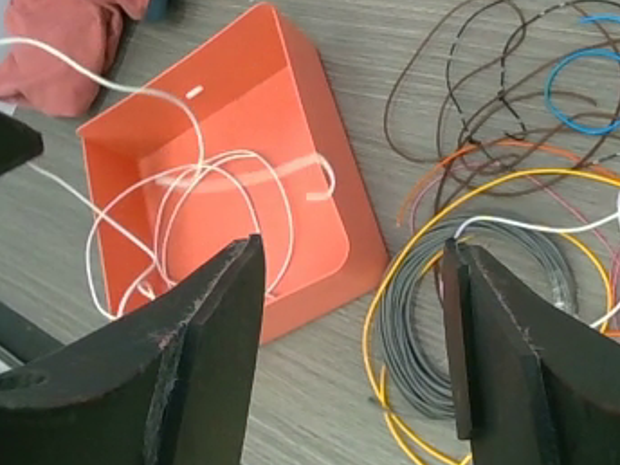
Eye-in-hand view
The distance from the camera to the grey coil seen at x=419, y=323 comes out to 42.9 cm.
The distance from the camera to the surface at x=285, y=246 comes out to 49.3 cm.
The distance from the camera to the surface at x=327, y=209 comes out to 48.1 cm.
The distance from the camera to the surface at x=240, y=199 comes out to 52.5 cm.
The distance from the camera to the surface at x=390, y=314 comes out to 43.5 cm.
